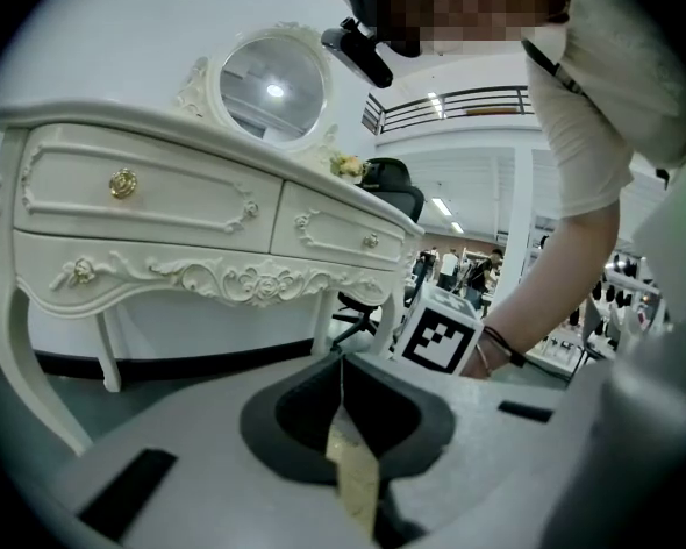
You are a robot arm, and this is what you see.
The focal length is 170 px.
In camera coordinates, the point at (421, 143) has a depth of 88.6 in.
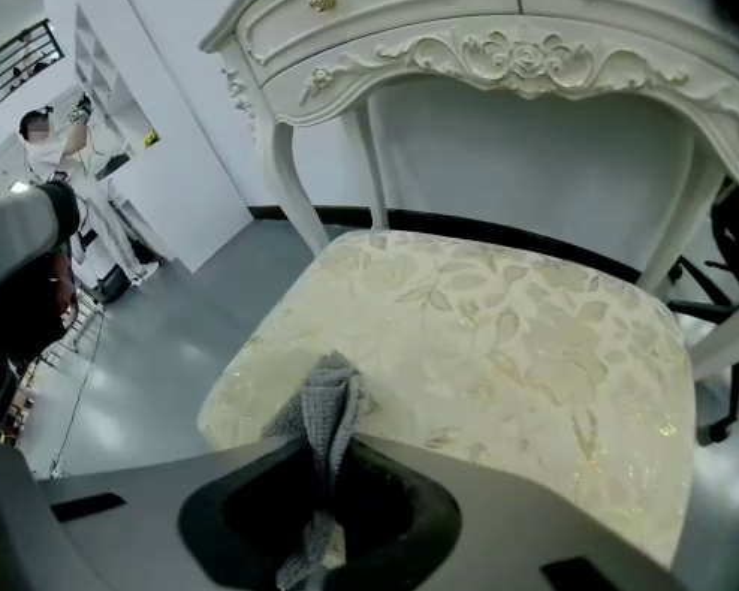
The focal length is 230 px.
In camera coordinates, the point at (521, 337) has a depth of 4.7 in.
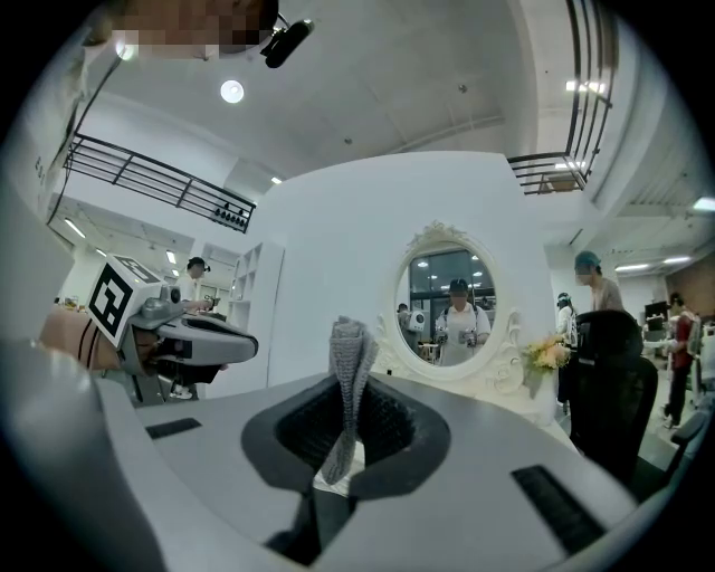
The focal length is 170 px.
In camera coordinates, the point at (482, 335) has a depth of 22.3 in.
